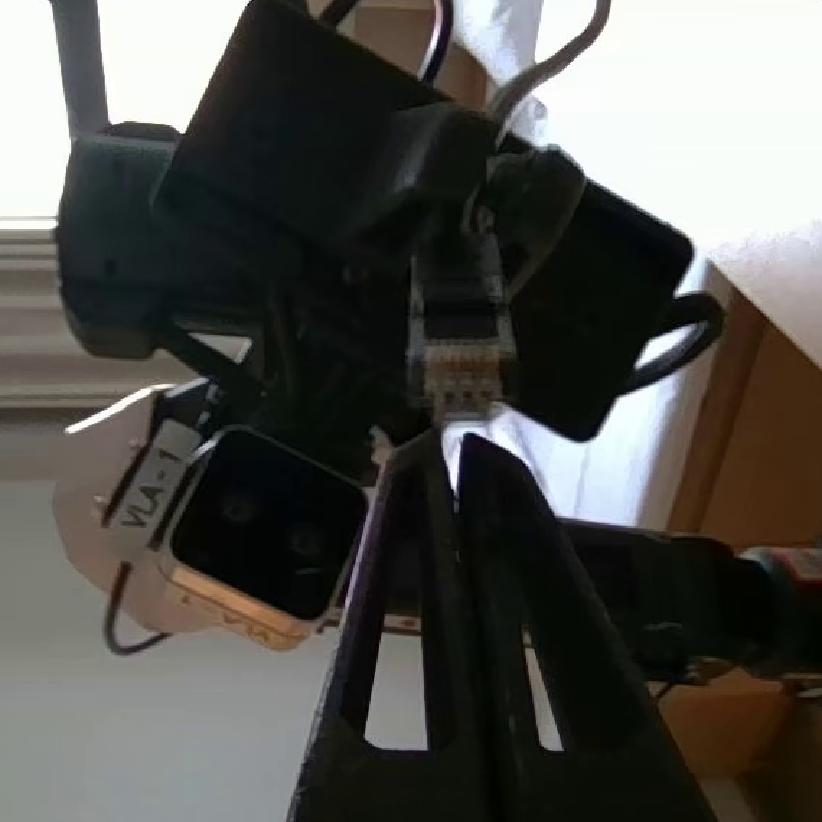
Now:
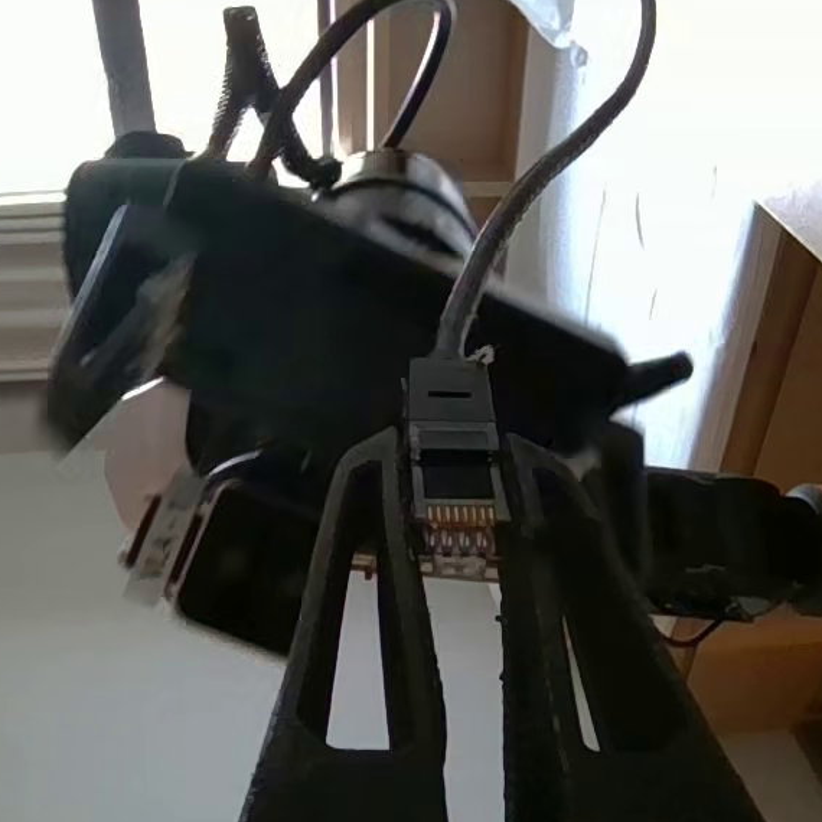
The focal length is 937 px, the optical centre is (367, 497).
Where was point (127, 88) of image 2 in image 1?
[87, 118]
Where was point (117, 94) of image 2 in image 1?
[76, 124]
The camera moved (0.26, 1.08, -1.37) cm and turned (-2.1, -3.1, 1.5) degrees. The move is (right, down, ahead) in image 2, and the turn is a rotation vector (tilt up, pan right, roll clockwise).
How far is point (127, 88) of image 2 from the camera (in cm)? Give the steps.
In image 1: (87, 118)
Lens distortion: small
Without the rotation = (87, 118) rotated by (2.1, 3.1, -1.5) degrees = (127, 90)
Shift in y = 90 - 88 = 2 px, too small to triangulate
Estimated depth ≈ 235.9 cm
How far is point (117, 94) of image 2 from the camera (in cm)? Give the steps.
In image 1: (76, 124)
Lens distortion: small
Without the rotation = (76, 124) rotated by (2.1, 3.1, -1.5) degrees = (117, 97)
Shift in y = 97 - 94 = 3 px, too small to triangulate
Estimated depth ≈ 236.0 cm
